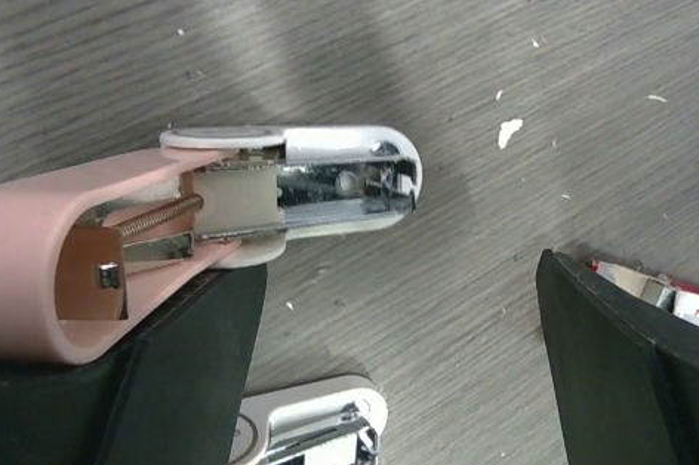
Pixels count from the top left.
Input: For the next grasp on the pink stapler, shift left or shift right?
Output: left
Input: Give the depth of the pink stapler relative to the camera. Use centimetres.
Output: about 7.1 centimetres
